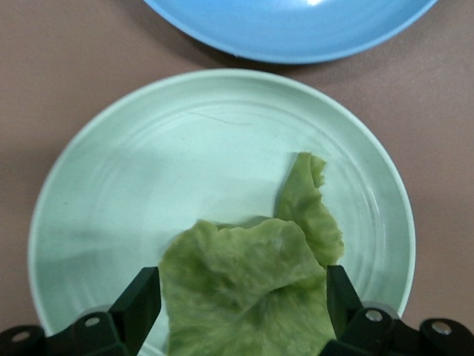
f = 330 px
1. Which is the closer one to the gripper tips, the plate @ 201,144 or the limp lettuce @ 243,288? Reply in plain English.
Out of the plate @ 201,144 and the limp lettuce @ 243,288, the TCP is closer to the limp lettuce.
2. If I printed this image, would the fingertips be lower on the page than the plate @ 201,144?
Yes.
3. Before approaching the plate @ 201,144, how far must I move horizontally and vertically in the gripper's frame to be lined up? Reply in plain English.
The alignment correction needed for the plate @ 201,144 in the gripper's own frame is 27 mm left and 62 mm up.
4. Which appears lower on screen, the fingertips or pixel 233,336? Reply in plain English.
In the picture, pixel 233,336 appears lower than the fingertips.
